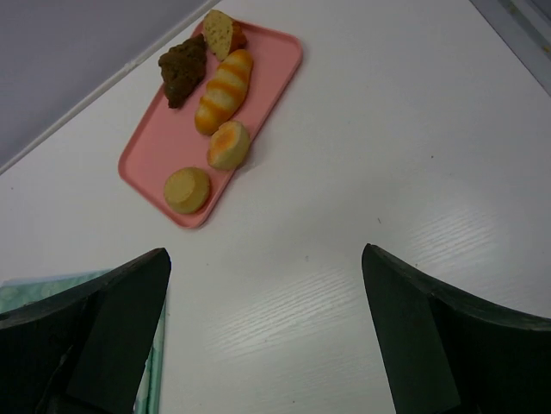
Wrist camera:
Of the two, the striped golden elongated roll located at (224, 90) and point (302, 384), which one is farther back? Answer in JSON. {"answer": "striped golden elongated roll located at (224, 90)"}
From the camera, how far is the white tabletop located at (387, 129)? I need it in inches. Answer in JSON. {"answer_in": 15.2}
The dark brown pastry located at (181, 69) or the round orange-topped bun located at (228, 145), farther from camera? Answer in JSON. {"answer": "dark brown pastry"}
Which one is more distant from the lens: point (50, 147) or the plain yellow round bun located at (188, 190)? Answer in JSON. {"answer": "point (50, 147)"}
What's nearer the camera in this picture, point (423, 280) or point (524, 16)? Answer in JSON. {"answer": "point (423, 280)"}
